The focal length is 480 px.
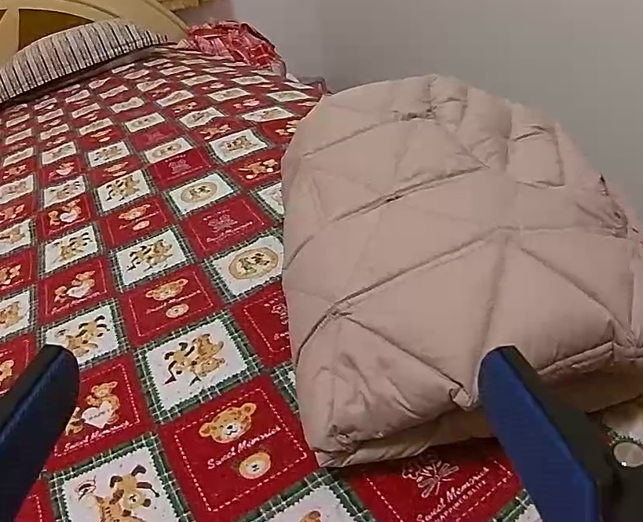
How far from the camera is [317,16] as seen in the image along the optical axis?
6.777 ft

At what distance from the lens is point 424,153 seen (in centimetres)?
34.7

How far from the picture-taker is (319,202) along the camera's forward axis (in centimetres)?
36.0

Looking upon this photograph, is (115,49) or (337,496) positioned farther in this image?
(115,49)

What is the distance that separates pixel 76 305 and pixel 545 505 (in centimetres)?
48.6

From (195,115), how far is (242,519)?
30.13 inches

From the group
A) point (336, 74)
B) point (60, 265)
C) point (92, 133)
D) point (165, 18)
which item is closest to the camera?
point (60, 265)

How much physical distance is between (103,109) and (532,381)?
3.835ft

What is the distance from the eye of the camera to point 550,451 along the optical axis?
8.1 centimetres

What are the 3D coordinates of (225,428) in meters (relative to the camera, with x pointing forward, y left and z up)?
(0.328, 0.066, -0.121)

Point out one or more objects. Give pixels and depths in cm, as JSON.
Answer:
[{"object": "red bear-print bedspread", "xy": [115, 264], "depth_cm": 51.9}]

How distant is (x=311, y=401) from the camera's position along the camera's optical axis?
28.0 centimetres

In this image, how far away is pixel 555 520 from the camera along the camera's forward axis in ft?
0.242

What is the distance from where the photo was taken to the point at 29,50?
4.126ft

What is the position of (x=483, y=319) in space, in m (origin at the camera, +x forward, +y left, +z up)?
(0.238, -0.083, -0.031)

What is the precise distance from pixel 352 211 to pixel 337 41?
6.421 feet

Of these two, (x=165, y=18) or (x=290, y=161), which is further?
(x=165, y=18)

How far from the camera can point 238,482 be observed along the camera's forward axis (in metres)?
0.292
